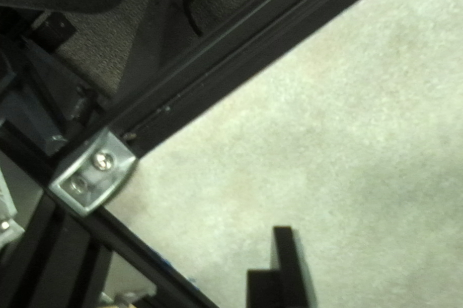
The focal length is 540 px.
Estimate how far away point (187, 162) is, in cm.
23.1
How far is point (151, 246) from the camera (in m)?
0.260
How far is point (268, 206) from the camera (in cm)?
24.6
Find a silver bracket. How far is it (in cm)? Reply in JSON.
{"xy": [99, 169], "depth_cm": 22.6}
